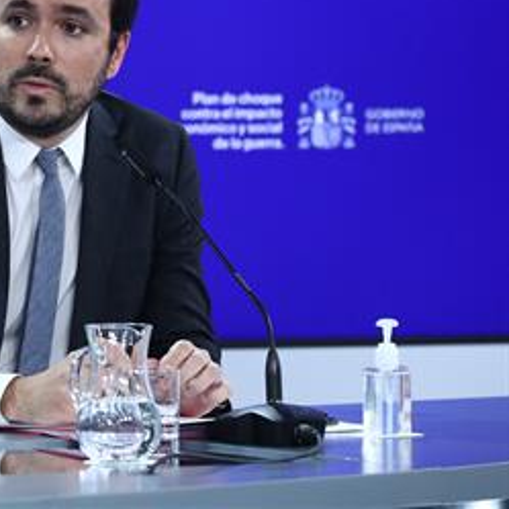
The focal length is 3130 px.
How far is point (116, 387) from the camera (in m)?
3.479
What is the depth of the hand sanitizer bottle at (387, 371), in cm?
423.0
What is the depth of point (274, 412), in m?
3.816
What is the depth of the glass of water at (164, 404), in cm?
390.8
